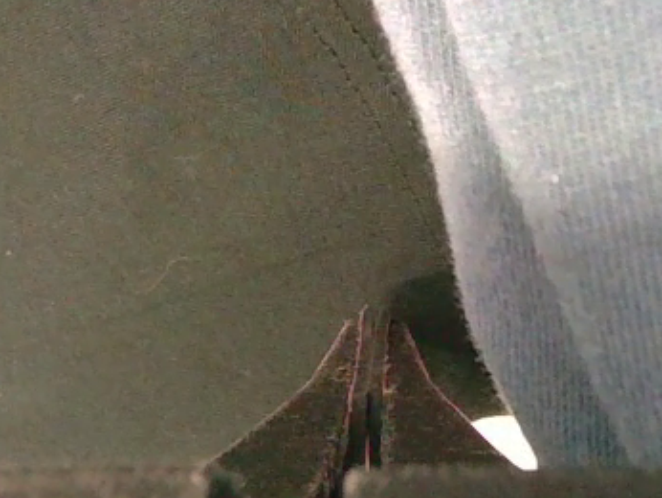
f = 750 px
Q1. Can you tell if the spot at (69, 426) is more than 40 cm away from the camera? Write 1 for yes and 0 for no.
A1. 0

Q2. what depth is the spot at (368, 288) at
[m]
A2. That's 0.155 m.

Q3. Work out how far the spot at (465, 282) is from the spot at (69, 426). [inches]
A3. Estimated: 6.6 in.

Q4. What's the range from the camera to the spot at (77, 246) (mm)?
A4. Roughly 180 mm from the viewpoint.

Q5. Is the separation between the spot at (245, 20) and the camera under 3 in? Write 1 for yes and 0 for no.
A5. 0

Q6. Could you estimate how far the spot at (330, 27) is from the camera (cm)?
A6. Roughly 13.6 cm.

